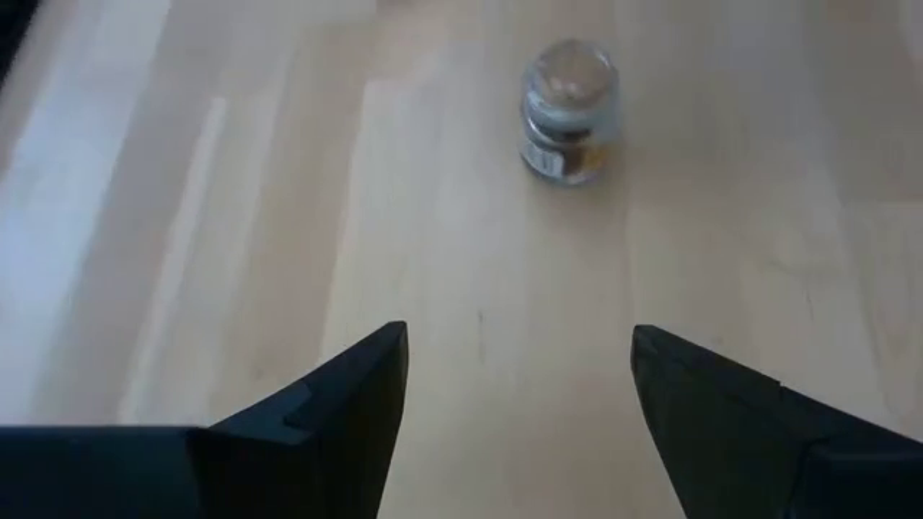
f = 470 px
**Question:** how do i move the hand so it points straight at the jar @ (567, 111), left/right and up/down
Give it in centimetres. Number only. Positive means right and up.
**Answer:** [3.0, 4.9]

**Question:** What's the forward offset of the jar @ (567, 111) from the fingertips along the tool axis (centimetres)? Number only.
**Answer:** 9.7

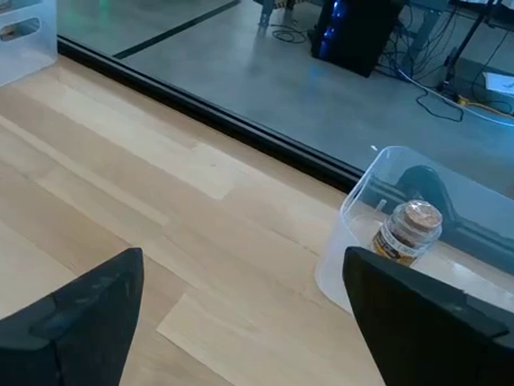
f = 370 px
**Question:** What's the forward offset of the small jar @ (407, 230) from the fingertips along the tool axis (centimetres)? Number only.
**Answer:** 17.9

